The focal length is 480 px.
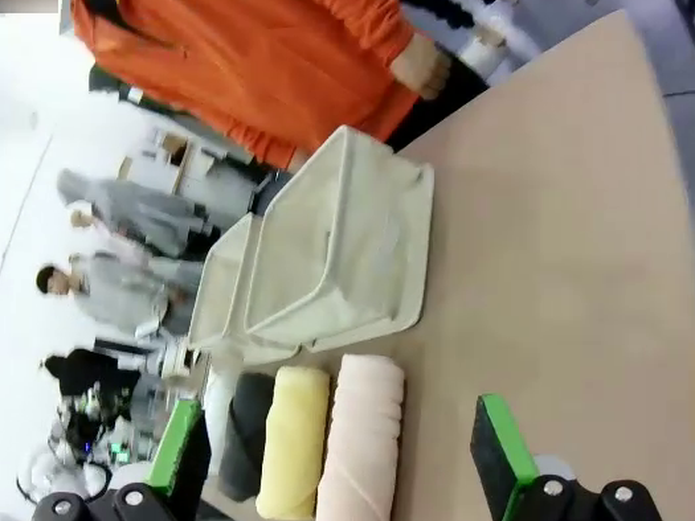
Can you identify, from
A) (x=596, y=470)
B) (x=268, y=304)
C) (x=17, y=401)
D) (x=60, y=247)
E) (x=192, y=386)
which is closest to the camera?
(x=596, y=470)

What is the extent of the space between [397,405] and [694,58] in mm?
1385

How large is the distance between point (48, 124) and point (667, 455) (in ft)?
19.033

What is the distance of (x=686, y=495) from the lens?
23.1 centimetres

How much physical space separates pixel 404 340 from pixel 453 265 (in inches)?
4.26

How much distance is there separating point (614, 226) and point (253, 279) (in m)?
0.536

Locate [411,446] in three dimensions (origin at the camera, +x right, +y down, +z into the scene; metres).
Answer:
(0.068, 0.198, 0.483)

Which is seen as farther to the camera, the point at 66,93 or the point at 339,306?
the point at 66,93

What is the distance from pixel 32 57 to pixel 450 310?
4.977 meters

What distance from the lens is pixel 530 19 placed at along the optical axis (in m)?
1.792

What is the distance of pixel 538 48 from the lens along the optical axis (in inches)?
67.21

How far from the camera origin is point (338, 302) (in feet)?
1.668

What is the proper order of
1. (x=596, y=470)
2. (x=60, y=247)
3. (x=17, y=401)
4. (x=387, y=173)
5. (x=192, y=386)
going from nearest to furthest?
(x=596, y=470), (x=387, y=173), (x=192, y=386), (x=17, y=401), (x=60, y=247)

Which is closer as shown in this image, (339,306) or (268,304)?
(339,306)

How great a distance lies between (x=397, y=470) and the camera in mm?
488

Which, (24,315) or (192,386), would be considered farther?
(24,315)

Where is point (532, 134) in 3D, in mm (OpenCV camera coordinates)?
(193, -134, 467)

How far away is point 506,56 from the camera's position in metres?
1.866

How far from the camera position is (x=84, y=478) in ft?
3.237

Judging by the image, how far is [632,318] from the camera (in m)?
0.318

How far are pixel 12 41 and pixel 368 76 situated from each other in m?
4.681

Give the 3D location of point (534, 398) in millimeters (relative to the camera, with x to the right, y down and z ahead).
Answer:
(158, 116, 373)

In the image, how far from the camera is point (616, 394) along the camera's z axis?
1.013 feet
